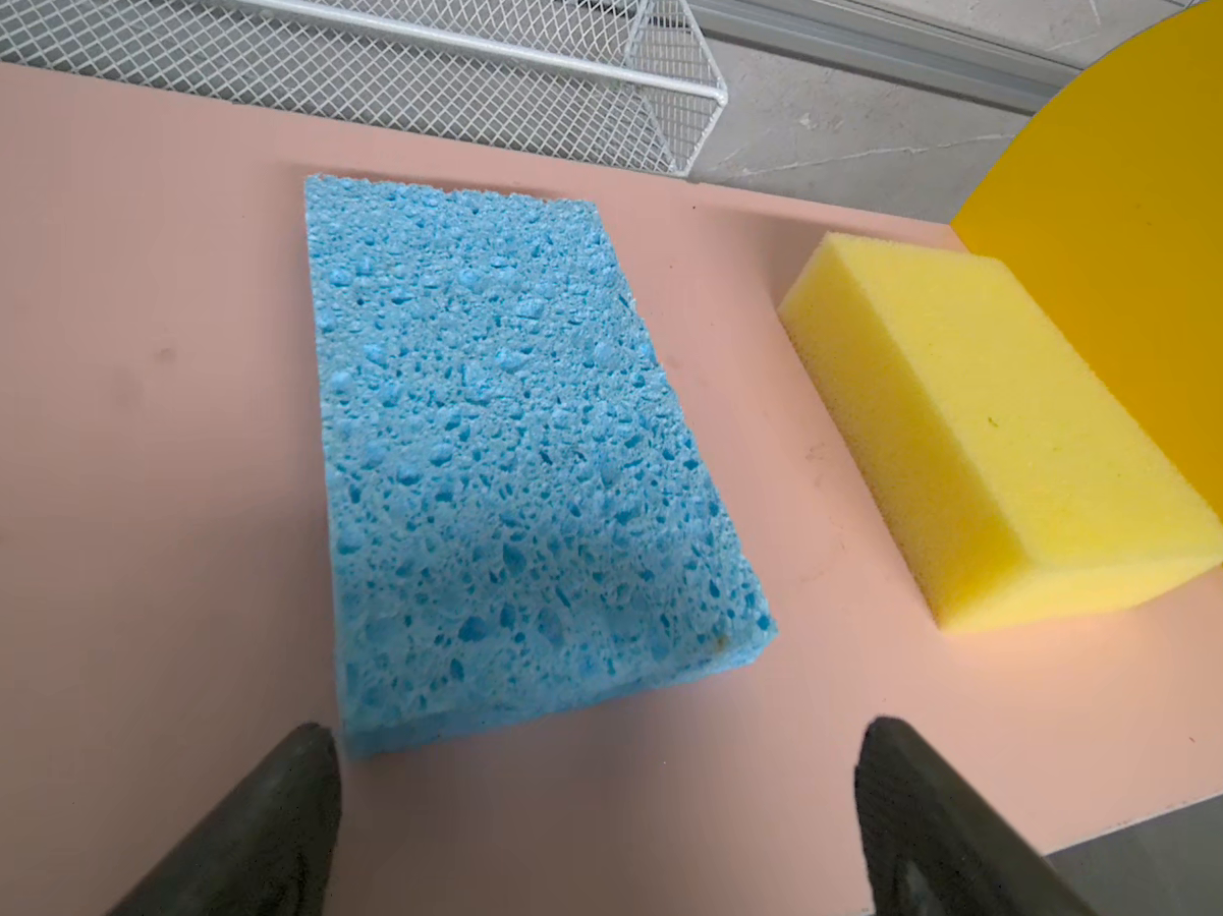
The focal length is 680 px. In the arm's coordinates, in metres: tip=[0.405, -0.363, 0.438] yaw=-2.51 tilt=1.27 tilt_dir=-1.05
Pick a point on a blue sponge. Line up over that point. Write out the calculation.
Blue sponge: pixel (543, 574)
Going straight down, the gripper lands at: (553, 817)
Error right in the image ≈ -0.007 m
Error up in the image ≈ 0.029 m
Image right, in the arm's axes = (cos(yaw), sin(yaw)) = (cos(-2.51), sin(-2.51)) = (-0.807, -0.590)
Image up, in the arm's axes = (-sin(yaw), cos(yaw)) = (0.590, -0.807)
Move = error right × image right + error up × image up = -0.007 × (-0.807, -0.590) + 0.029 × (0.590, -0.807) = (0.023, -0.019) m
Goal = tip + move = (0.405, -0.363) + (0.023, -0.019) = (0.428, -0.382) m
Distance to move = √(0.023² + (-0.019)²) = 0.030 m
Lined up to begin with (within 0.02 m)? 0.030 ≥ 0.02, so no
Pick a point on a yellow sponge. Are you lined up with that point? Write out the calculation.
Yellow sponge: pixel (1045, 519)
Going straight down, the gripper lands at: (553, 817)
Error right in the image ≈ 0.098 m
Error up in the image ≈ 0.051 m
Image right, in the arm's axes = (cos(yaw), sin(yaw)) = (cos(-2.51), sin(-2.51)) = (-0.807, -0.590)
Image up, in the arm's axes = (-sin(yaw), cos(yaw)) = (0.590, -0.807)
Move = error right × image right + error up × image up = 0.098 × (-0.807, -0.590) + 0.051 × (0.590, -0.807) = (-0.049, -0.099) m
Goal = tip + move = (0.405, -0.363) + (-0.049, -0.099) = (0.356, -0.462) m
Distance to move = √((-0.049)² + (-0.099)²) = 0.110 m
Lined up (within 0.02 m)? 0.110 ≥ 0.02, so no
